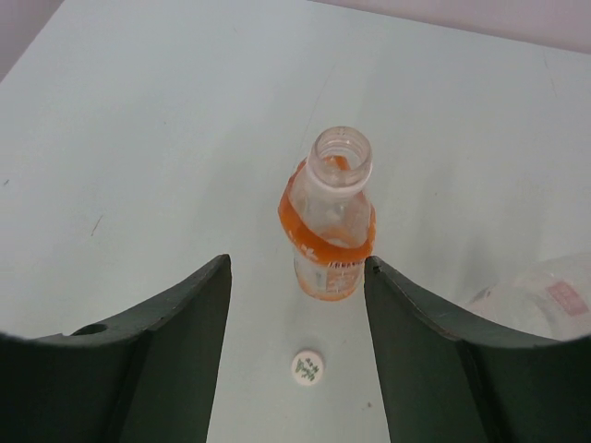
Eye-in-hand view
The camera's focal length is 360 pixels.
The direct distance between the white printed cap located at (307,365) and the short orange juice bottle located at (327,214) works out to 7.7 inches.
